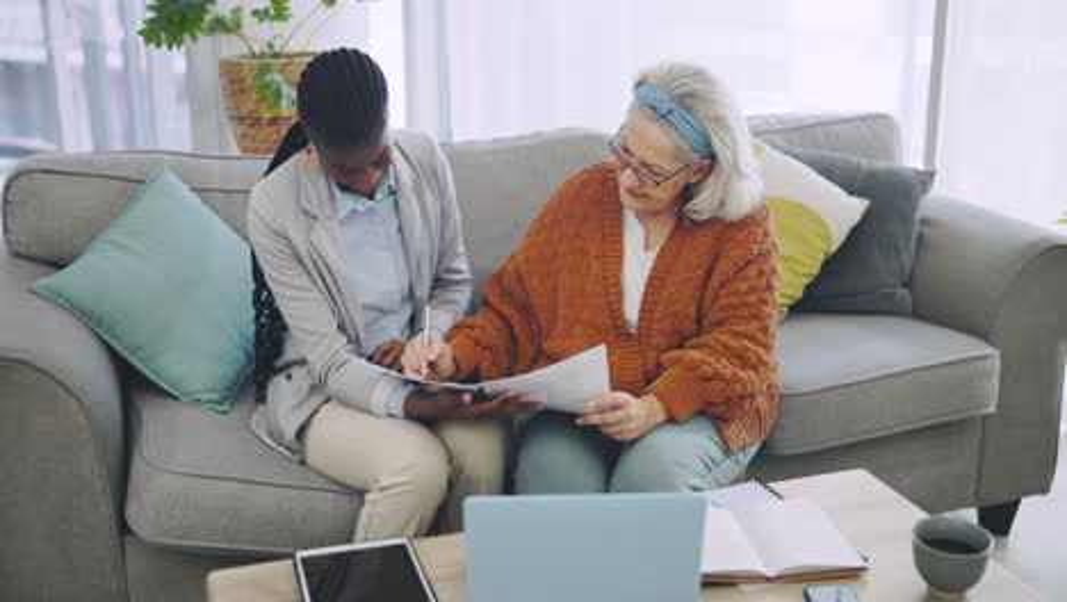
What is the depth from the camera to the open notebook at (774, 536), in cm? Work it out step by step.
Edges: (700, 570), (867, 560)
True size parallel to the image plane ≈ 21.6 cm
Size in pixels = √((867 − 700)² + (570 − 560)²) = 167 px
Focal length ≈ 1040 px
Depth = focal length × true size / size in pixels = 1040 × 21.6 / 167 = 134.5 cm
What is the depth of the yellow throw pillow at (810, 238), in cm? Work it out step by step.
Edges: (757, 137), (785, 316)
True size parallel to the image plane ≈ 39.6 cm
Size in pixels = √((785 − 757)² + (316 − 137)²) = 181 px
Depth = focal length × true size / size in pixels = 1040 × 39.6 / 181 = 227.5 cm
